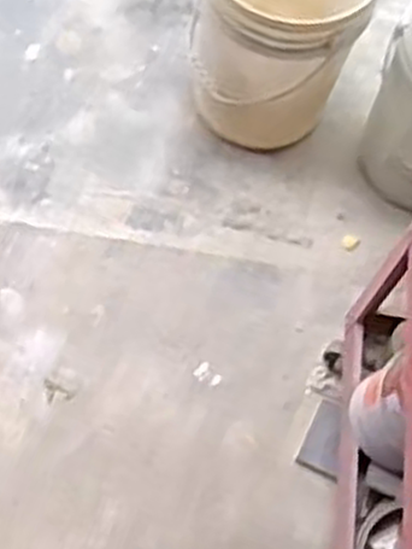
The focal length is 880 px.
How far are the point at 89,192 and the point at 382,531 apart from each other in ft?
2.704

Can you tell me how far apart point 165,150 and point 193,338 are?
1.290 ft

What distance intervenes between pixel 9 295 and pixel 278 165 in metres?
0.571

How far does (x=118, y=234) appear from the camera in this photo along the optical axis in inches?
64.53

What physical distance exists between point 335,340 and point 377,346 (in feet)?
0.225

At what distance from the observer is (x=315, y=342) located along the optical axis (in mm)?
1552

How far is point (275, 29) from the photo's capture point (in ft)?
4.823

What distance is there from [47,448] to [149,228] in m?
0.459

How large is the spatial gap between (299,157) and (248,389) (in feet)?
1.613

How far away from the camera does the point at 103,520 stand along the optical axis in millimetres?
1394

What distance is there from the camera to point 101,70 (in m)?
1.786

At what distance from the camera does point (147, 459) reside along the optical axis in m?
1.449

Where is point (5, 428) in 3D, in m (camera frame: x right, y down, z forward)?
(-0.337, 0.260, 1.446)

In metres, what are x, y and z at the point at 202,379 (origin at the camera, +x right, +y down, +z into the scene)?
(-0.006, 0.181, 1.510)

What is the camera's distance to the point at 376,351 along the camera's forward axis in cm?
148.9

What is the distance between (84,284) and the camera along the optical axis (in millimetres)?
1564

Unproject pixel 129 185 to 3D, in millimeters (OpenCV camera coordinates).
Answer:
(-150, -170, 1724)

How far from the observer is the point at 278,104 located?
5.237ft
